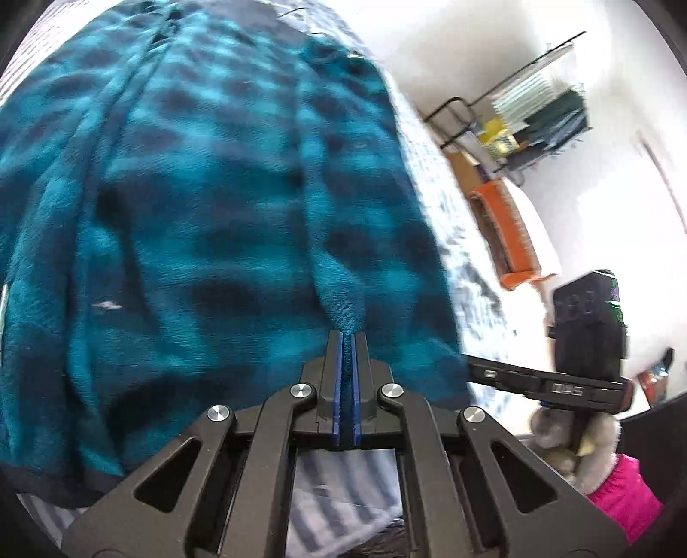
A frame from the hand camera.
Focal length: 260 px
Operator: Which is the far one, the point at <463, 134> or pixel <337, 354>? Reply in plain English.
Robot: Of the point at <463, 134> and pixel <337, 354>, the camera is farther from the point at <463, 134>.
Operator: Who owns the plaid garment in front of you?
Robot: I can't tell who owns it from the picture.
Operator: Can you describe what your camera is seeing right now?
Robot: A teal and black plaid garment is spread out on a patterned fabric surface in front of my gripper, with a white wall, an orange and white object and another black device off to the right.
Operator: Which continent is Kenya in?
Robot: Kenya is in Africa.
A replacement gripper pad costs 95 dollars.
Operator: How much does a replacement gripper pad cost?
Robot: 95 dollars
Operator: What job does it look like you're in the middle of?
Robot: It looks like I'm handling a plaid garment laid out flat, perhaps to fold it.
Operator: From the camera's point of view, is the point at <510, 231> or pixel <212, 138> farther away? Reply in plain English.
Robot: Of pixel <212, 138> and the point at <510, 231>, the one with the larger depth is the point at <510, 231>.
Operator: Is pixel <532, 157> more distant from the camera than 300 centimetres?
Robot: No
